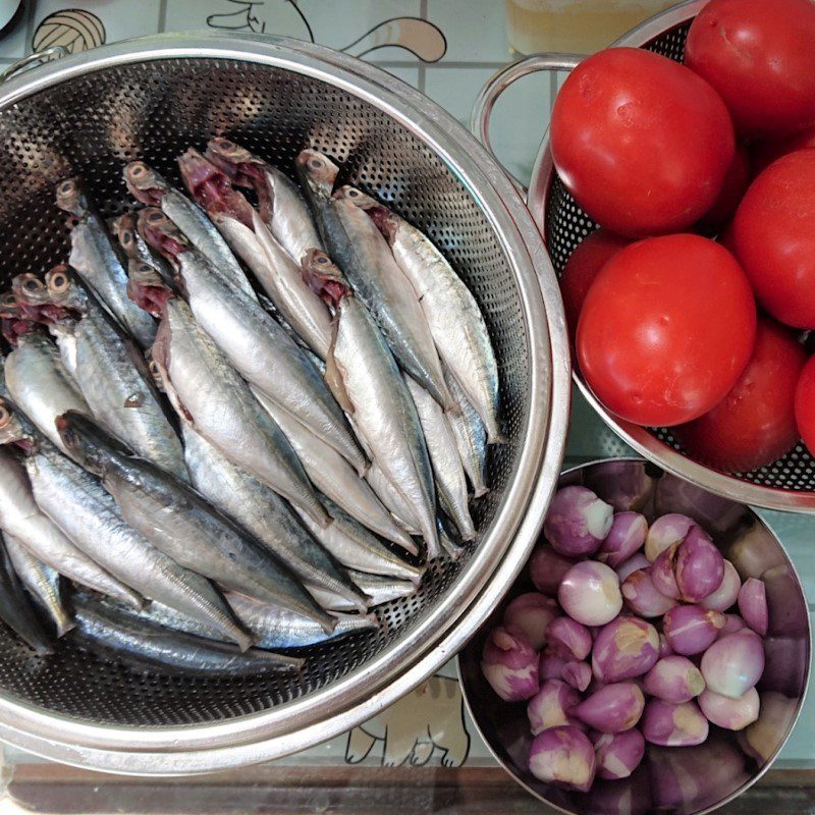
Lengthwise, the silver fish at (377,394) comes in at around 131 mm.
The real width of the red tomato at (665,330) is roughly 63 mm.
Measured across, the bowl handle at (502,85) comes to 45 mm.
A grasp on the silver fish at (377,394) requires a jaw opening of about 27 mm.
